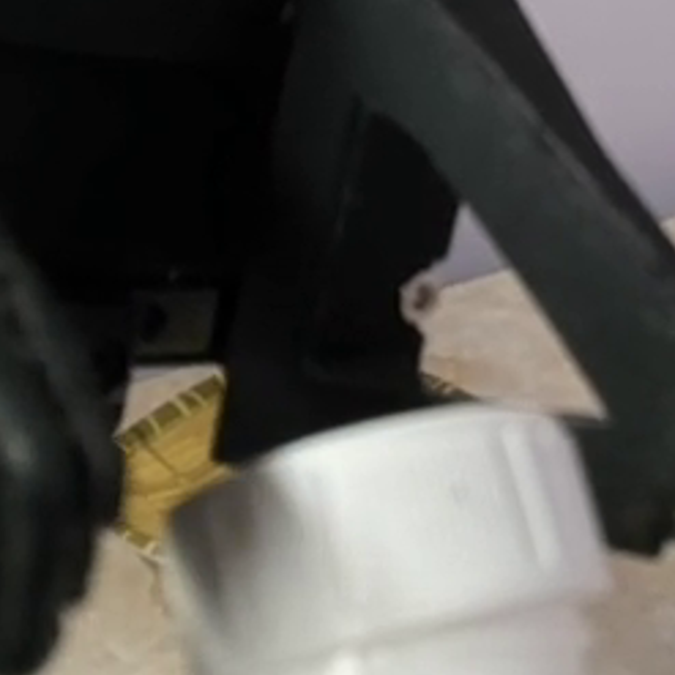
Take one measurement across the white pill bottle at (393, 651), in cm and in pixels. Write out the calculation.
Actual size ~ 2.4 cm
Edges: (195, 651), (588, 651)
Size in the image = 588 - 195 = 393 px
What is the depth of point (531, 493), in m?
0.085
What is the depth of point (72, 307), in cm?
15.6
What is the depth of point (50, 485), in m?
0.070
